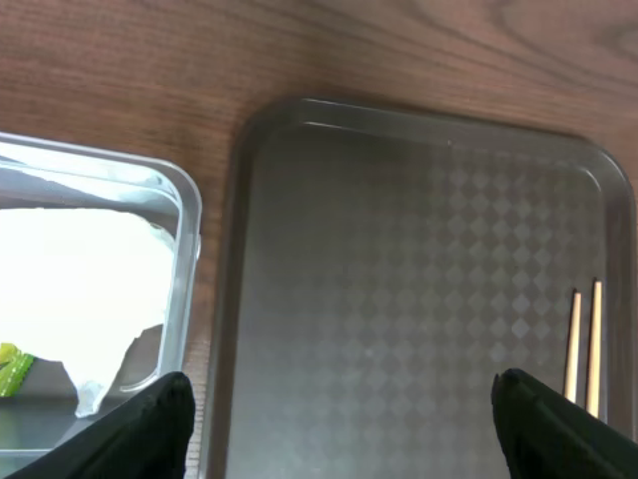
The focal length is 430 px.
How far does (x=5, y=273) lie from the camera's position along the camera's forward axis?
233mm

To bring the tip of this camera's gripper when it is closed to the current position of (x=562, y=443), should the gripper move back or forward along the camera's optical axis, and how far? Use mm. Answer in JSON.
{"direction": "back", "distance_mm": 29}

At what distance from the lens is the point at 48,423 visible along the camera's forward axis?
0.232m

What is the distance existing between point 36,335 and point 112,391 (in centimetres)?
5.3

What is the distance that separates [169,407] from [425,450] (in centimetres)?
24.2

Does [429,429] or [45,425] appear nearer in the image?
[45,425]

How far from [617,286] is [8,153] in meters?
0.383

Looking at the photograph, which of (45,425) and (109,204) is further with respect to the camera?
(109,204)

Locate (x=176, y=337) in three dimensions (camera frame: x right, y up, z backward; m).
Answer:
(-0.056, -0.039, -0.174)

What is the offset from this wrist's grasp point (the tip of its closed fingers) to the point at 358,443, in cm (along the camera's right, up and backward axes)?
(2.0, -9.6, -17.7)

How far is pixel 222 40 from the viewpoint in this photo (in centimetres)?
28.9

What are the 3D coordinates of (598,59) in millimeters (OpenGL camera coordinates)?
(231, 149, -339)

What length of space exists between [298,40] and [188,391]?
26.4 centimetres

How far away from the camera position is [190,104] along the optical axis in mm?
281

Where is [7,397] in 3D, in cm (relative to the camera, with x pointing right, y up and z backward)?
(-16.7, -8.5, -24.1)

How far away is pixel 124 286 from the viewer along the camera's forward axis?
23.8cm

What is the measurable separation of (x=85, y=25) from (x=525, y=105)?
30.9cm

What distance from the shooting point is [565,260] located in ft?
1.020

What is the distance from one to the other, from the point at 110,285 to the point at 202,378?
76 mm

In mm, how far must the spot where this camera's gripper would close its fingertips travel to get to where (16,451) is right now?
177

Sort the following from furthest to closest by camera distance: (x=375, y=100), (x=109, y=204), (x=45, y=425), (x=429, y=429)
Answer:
(x=375, y=100), (x=429, y=429), (x=109, y=204), (x=45, y=425)

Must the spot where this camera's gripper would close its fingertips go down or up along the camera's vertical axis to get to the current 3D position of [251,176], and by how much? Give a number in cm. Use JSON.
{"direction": "up", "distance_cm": 7.4}

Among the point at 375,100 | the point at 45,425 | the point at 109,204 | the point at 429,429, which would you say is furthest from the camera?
the point at 375,100

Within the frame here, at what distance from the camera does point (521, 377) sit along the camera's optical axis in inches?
3.30

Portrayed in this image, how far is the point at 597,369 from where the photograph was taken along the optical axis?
0.987ft

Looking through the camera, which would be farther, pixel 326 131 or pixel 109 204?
pixel 326 131

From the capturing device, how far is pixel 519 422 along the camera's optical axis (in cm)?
8.2
